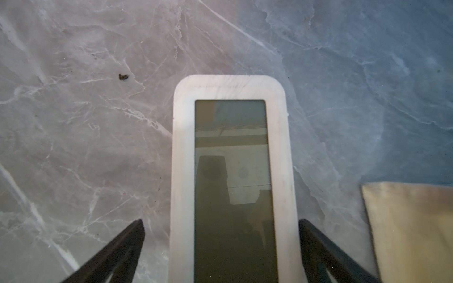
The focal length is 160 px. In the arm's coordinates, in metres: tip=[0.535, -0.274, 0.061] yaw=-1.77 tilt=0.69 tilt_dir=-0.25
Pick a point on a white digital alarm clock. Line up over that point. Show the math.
White digital alarm clock: pixel (230, 159)
Where the gripper would land: (222, 228)
Offset right in the picture ≈ 0.006 m
Offset up in the picture ≈ 0.038 m
Picture right, in the arm's axes = (cos(yaw), sin(yaw)) = (cos(-1.77), sin(-1.77)) = (-0.198, -0.980)
Picture up, in the arm's axes = (-sin(yaw), cos(yaw)) = (0.980, -0.198)
Move = offset right × picture right + offset up × picture up = 0.006 × (-0.198, -0.980) + 0.038 × (0.980, -0.198) = (0.036, -0.013) m
Goal = tip + move = (0.535, -0.274) + (0.036, -0.013) = (0.571, -0.287) m
Length of the move = √(0.036² + (-0.013)²) = 0.038 m
Lined up to begin with (within 0.02 m)? 0.038 ≥ 0.02, so no
